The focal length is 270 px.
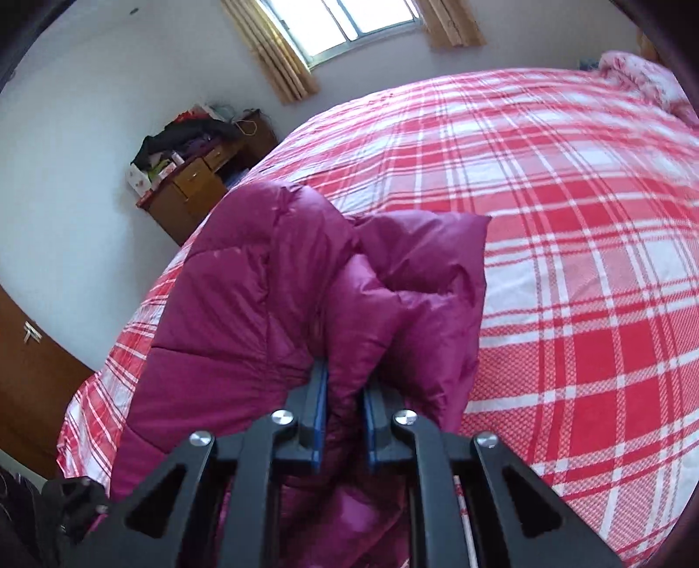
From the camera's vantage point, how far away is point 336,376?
102 millimetres

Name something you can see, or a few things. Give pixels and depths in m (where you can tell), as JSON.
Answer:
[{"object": "curtained window", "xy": [349, 17]}, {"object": "jacket", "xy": [271, 284], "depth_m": 0.128}, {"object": "cluttered wooden desk", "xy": [196, 184], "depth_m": 1.485}, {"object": "brown door", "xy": [26, 372]}]

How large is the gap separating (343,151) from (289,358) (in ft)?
1.593

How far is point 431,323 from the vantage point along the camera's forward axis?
0.102 m

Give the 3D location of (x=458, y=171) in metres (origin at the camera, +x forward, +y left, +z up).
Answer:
(0.275, -0.139, 0.153)

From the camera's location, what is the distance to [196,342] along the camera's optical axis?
0.123 meters

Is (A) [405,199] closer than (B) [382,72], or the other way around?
(A) [405,199]

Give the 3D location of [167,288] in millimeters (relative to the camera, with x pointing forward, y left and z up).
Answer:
(452, 347, 21)

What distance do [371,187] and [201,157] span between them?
5.772 feet

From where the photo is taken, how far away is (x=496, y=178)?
0.238 metres

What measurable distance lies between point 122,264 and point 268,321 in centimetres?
213.6

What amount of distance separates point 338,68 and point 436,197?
201.2cm

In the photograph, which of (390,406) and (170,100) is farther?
(170,100)

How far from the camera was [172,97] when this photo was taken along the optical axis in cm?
154.3

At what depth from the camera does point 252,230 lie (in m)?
0.136

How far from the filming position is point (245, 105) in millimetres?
1847

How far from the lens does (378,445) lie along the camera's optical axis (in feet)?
0.233

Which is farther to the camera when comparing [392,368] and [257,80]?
[257,80]
